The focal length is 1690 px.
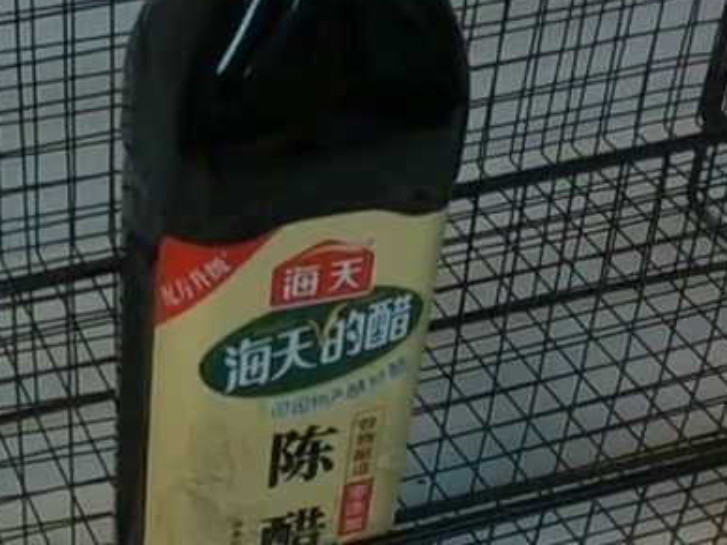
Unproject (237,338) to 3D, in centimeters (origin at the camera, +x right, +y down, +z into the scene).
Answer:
(-2.6, 1.4, 35.5)

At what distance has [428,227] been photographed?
361mm

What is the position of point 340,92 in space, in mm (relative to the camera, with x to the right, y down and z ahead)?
(-5, -34, 332)

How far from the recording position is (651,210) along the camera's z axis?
71.4cm

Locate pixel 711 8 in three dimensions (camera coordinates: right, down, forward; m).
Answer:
(0.131, -0.100, 0.698)

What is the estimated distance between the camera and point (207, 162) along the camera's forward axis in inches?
13.03

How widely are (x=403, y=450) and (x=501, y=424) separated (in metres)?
0.20

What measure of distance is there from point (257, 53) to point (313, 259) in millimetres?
48

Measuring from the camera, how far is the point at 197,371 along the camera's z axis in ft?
1.17

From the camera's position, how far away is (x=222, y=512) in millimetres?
385

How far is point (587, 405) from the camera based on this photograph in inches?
23.95

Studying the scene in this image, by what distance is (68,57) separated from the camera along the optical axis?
0.58 meters

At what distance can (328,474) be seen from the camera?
389mm

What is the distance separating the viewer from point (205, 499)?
0.38 metres

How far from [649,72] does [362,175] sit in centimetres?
37.0

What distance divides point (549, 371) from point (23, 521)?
0.663 feet
